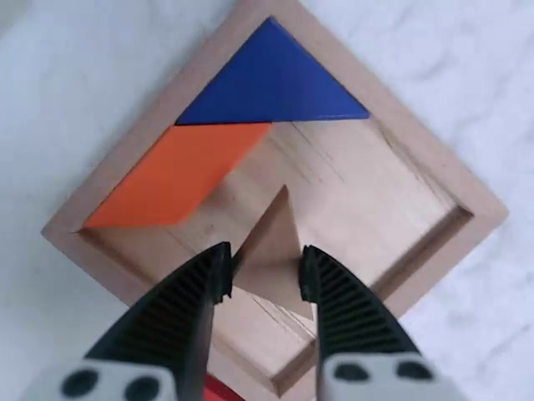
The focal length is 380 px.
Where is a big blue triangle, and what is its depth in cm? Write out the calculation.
Position in the image: (271, 81)
Opposite edges: (269, 17), (272, 121)
Size in pixels = sqrt((272 - 269)**2 + (121 - 17)**2) = 104 px
Actual size ~ 3.3 cm
Distance from the camera = focal length * actual size / size in pixels = 380 * 3.3 / 104 = 12.1 cm
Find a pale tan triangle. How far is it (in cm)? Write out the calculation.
Position in the image: (268, 258)
Opposite edges: (237, 263), (300, 252)
Size in pixels = sqrt((300 - 237)**2 + (263 - 252)**2) = 64 px
Actual size ~ 2.0 cm
Distance from the camera = focal length * actual size / size in pixels = 380 * 2.0 / 64 = 11.9 cm
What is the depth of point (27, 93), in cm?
13.5
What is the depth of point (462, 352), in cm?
15.5
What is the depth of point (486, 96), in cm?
13.6
